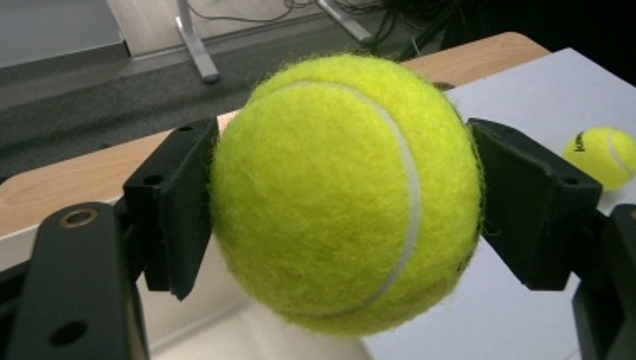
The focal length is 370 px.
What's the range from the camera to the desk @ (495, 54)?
About 607 mm
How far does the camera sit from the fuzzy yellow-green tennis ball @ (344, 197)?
About 74 mm
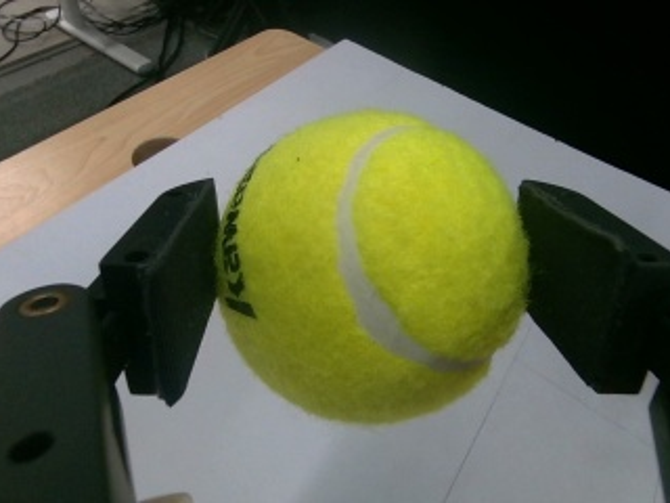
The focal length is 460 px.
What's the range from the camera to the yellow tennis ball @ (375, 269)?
About 82 mm
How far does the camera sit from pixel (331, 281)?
About 83 mm
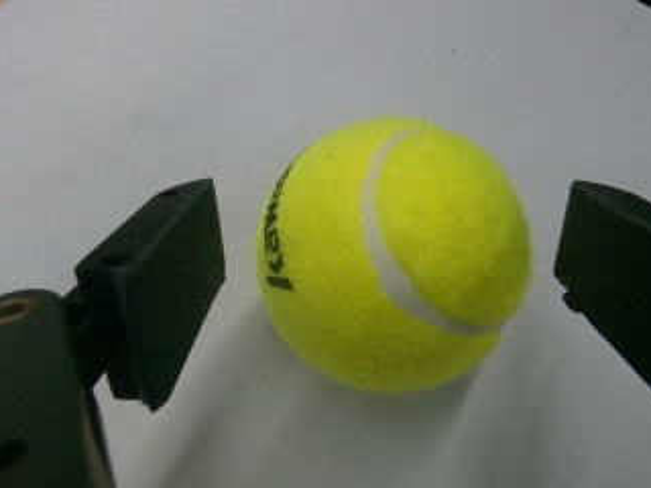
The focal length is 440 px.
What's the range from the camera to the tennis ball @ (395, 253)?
About 81 mm
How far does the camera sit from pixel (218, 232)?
About 104 mm
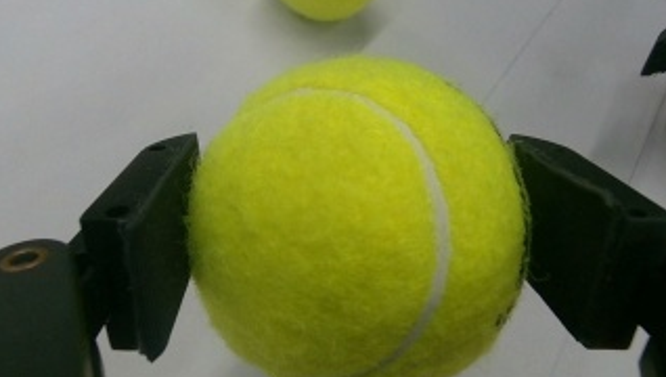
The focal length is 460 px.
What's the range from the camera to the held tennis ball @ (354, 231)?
About 76 mm
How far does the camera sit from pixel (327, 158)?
About 79 mm
